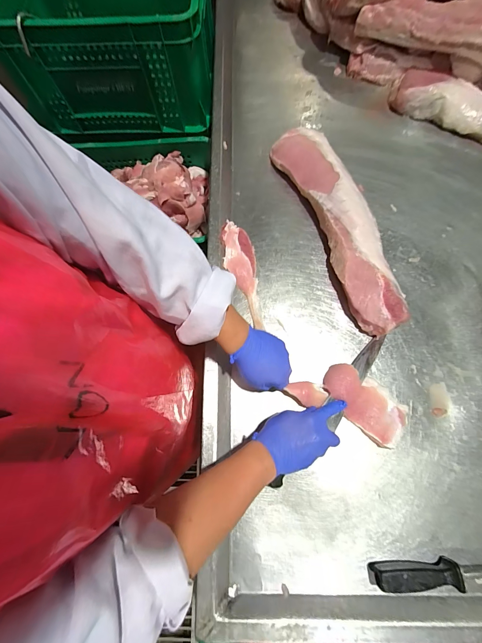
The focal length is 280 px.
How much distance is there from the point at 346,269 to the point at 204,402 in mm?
372

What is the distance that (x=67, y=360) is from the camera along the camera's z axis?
0.711ft

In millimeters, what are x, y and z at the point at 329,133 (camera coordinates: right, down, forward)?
(236, -501, 756)

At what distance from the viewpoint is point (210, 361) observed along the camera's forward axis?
0.53 m

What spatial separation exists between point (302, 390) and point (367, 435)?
13.8 cm

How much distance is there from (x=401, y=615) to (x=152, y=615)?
0.38m

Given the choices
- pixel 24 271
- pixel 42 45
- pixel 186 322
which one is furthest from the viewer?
pixel 42 45

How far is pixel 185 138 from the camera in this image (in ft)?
2.68

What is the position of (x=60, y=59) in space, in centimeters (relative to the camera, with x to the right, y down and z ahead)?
(-41.4, -60.1, 65.0)

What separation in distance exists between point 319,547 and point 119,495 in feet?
1.16

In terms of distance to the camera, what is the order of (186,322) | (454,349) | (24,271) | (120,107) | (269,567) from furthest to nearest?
(120,107) → (454,349) → (269,567) → (186,322) → (24,271)

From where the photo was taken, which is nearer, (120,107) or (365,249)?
(365,249)

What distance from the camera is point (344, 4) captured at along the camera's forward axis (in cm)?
74.7

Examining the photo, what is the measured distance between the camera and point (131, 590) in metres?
0.26

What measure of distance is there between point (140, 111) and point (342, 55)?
596 millimetres

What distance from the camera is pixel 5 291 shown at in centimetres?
18.2

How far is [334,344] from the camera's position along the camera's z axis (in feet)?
1.83

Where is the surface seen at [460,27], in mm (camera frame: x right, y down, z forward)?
(515, -689, 666)

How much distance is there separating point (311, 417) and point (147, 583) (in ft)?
0.97

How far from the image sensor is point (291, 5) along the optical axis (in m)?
0.88

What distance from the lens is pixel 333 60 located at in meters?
0.82

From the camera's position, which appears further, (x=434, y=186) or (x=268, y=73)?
(x=268, y=73)

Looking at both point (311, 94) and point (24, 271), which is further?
point (311, 94)
